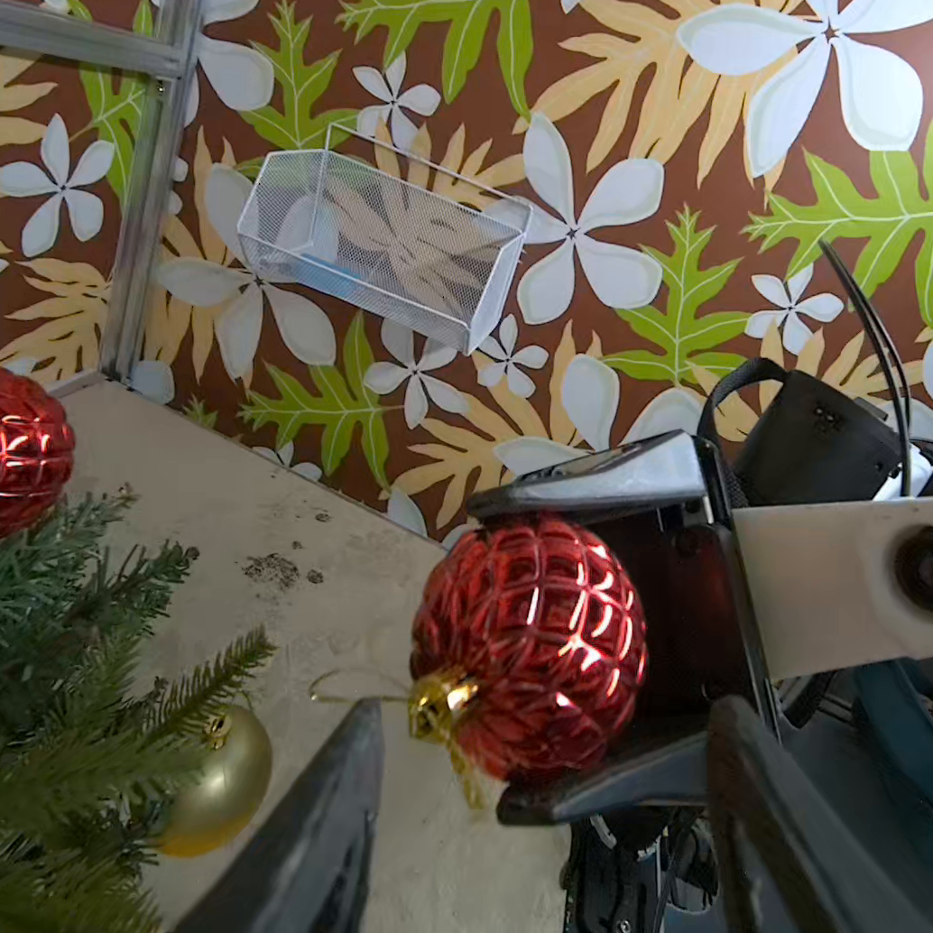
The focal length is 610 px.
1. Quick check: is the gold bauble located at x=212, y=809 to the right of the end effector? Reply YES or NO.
NO
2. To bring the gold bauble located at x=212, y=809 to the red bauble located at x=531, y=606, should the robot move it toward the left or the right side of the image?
right
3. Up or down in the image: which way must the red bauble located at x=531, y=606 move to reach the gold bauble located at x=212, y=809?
down
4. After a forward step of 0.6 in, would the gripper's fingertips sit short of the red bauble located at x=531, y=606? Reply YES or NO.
YES
